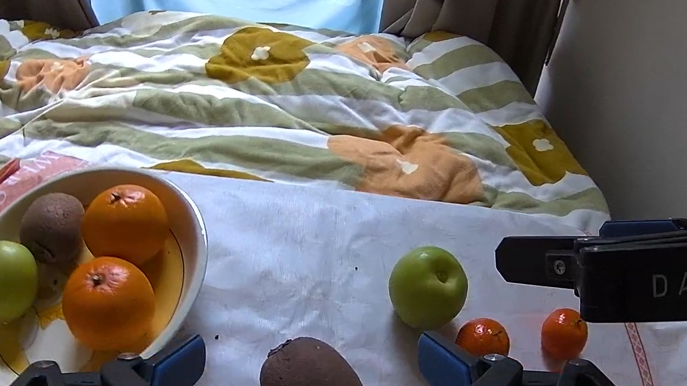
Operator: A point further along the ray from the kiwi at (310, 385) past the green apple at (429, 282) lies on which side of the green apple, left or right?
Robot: Right.
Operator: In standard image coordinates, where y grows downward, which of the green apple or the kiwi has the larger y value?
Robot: The kiwi.
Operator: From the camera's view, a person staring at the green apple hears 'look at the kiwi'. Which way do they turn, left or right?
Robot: Left.
